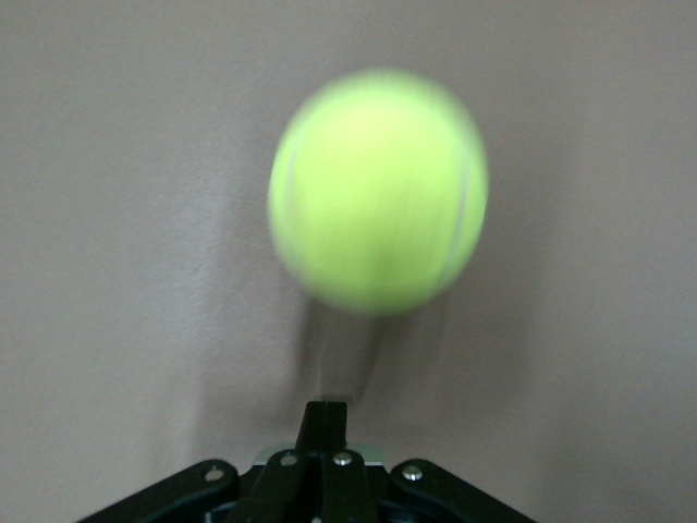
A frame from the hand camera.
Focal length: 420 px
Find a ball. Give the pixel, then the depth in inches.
[376, 191], 5.5 inches
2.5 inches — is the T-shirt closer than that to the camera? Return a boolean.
Not found.
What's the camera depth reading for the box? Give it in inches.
Not in view.
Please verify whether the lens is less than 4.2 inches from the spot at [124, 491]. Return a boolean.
False
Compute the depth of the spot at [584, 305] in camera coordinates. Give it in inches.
6.3
